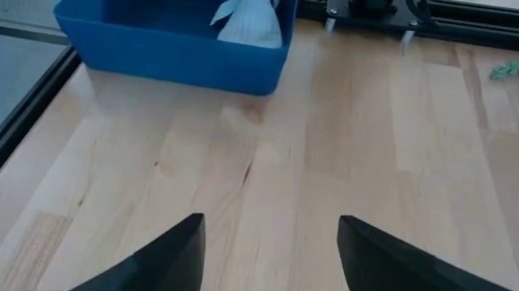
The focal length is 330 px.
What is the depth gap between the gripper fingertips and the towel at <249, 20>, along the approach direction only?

The fingertips would draw level with the towel at <249, 20> after a forward move of 33 cm.

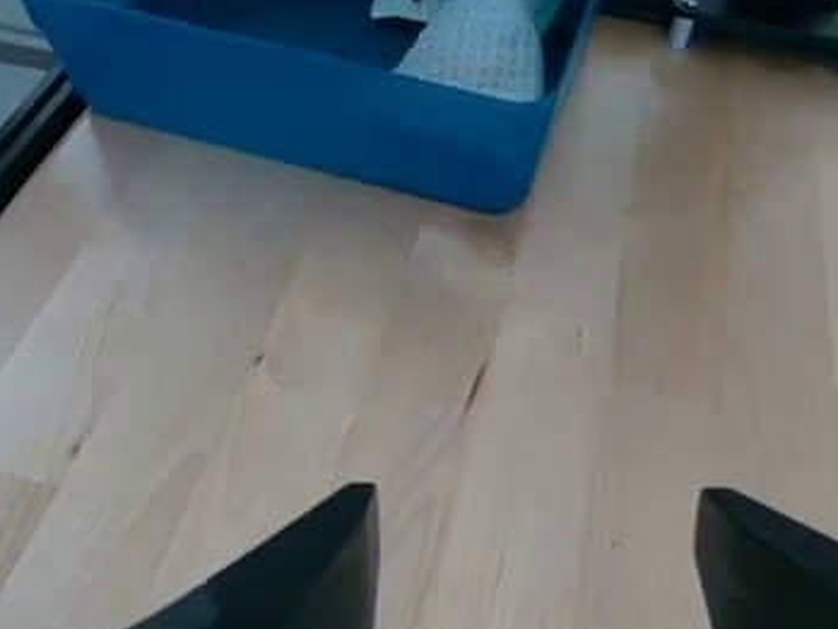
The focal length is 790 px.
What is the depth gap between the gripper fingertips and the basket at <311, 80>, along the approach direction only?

The fingertips would draw level with the basket at <311, 80> after a forward move of 27 cm.

